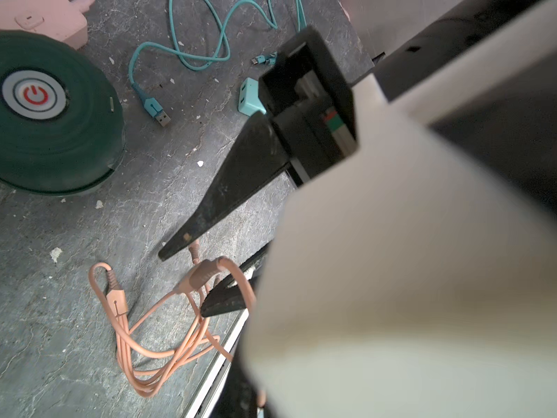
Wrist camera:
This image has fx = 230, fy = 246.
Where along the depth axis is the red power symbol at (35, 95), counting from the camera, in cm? 11.5 cm
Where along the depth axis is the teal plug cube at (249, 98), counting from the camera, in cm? 29.9 cm
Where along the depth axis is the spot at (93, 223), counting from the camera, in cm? 21.3 cm
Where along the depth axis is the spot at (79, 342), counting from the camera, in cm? 20.2 cm
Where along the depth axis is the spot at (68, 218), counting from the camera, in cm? 20.1 cm
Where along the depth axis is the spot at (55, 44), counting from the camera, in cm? 12.2 cm
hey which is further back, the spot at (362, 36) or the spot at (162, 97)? the spot at (362, 36)
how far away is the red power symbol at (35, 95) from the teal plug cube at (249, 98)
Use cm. 22.1 cm
